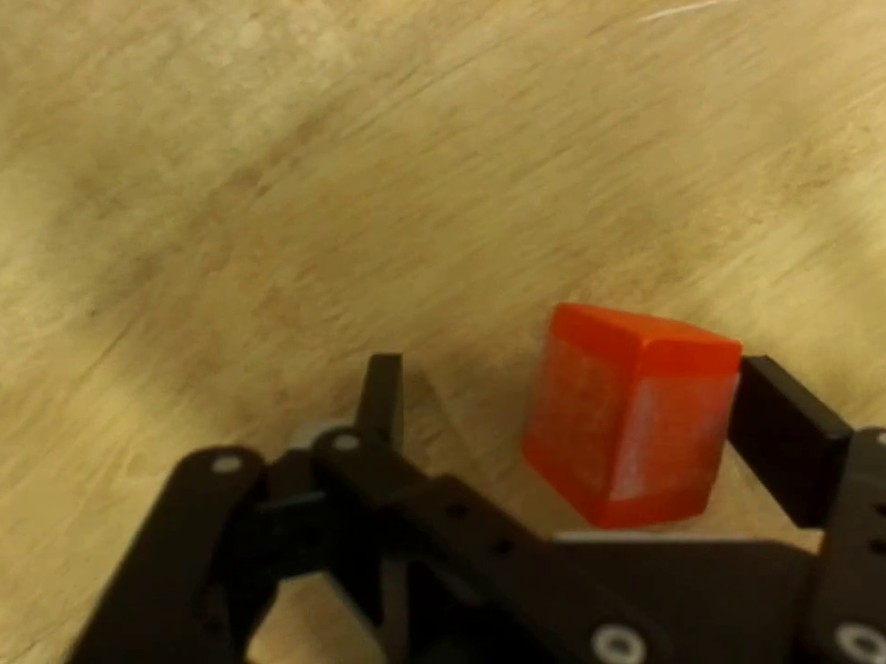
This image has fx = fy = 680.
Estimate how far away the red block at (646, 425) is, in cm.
14.8
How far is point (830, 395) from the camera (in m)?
0.167
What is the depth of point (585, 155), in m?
0.159
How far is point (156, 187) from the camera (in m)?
0.160
